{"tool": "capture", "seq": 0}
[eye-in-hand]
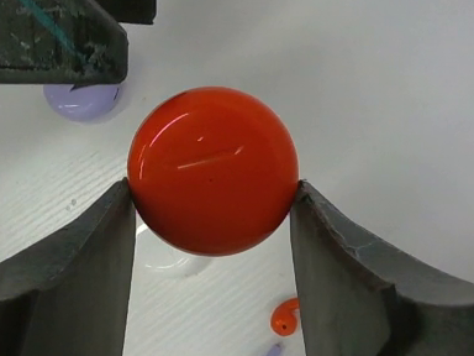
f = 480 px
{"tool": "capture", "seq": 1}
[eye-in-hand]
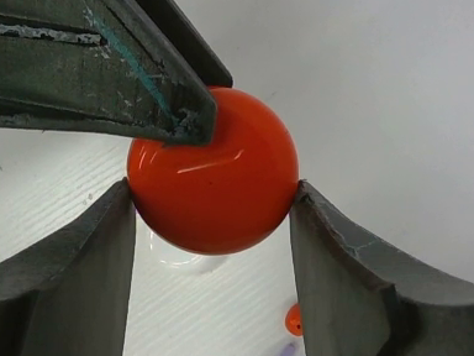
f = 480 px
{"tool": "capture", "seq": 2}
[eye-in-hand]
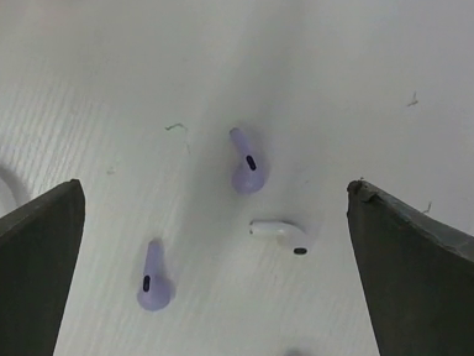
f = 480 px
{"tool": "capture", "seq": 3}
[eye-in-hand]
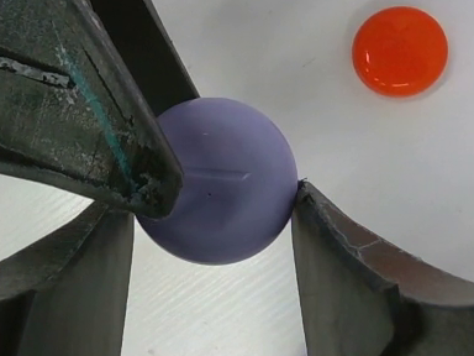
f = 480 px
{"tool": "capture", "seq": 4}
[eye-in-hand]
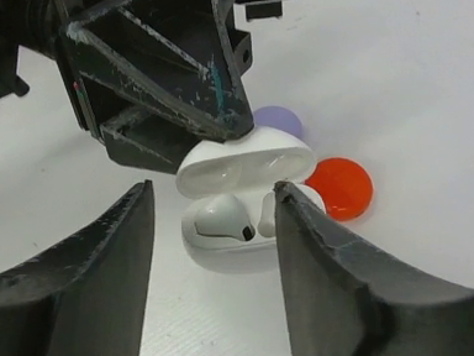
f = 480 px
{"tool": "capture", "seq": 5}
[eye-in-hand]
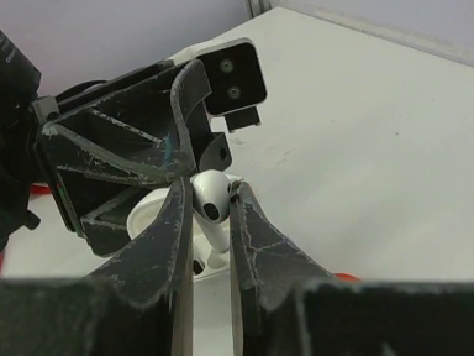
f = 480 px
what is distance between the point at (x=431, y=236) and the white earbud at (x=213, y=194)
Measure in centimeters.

29.5

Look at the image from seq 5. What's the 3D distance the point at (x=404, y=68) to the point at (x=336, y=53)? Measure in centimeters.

10.0

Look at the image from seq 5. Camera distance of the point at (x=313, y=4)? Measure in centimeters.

74.6

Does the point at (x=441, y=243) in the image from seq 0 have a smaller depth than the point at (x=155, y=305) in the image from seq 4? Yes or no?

Yes

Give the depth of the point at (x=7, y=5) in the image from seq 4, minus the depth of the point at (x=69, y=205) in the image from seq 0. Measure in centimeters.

-6.2

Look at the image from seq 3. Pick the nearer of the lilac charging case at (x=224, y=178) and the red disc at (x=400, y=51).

lilac charging case

